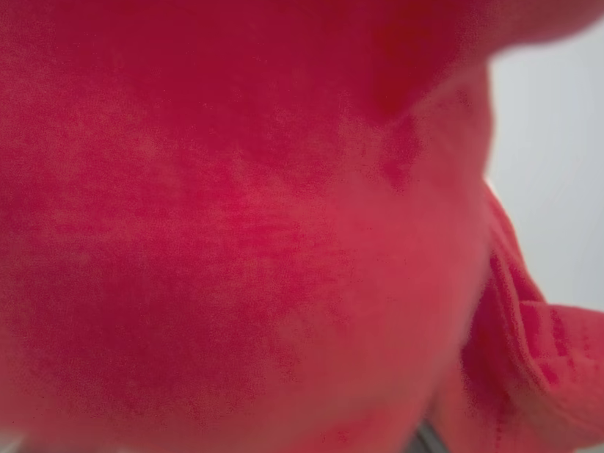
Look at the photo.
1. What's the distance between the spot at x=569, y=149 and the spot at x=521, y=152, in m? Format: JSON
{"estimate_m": 0.05}
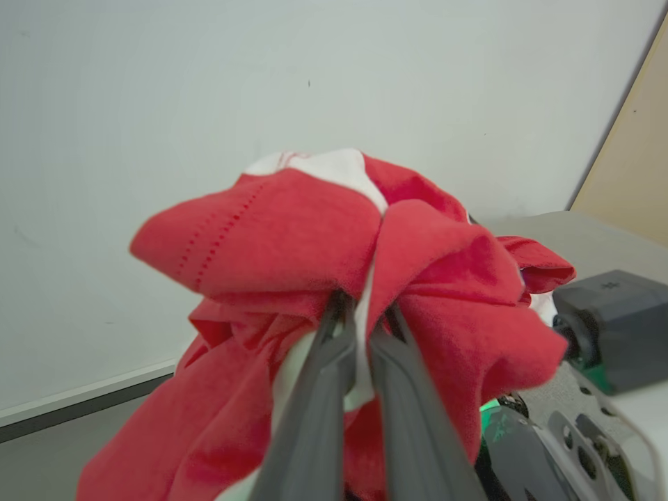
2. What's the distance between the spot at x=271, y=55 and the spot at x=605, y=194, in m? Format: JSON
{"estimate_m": 1.34}
